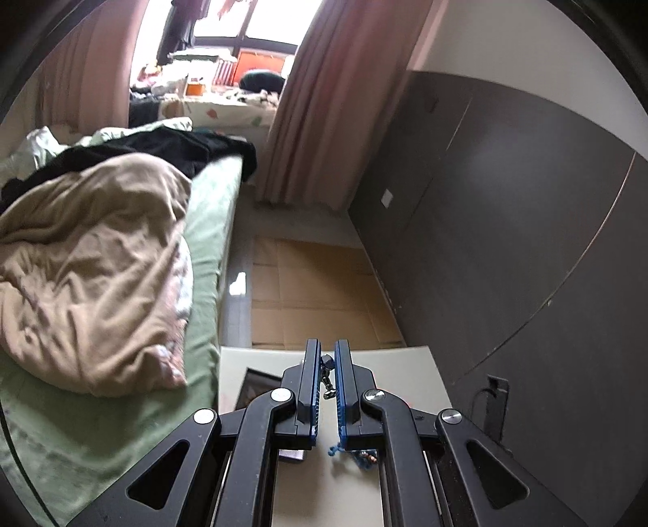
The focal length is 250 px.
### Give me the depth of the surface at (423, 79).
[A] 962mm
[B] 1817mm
A

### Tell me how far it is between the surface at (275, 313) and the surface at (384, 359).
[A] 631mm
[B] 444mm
A

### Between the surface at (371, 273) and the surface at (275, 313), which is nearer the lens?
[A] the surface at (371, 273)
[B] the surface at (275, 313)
B

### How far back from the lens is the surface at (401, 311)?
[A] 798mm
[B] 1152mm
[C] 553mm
B

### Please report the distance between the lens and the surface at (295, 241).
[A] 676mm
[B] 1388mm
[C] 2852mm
B

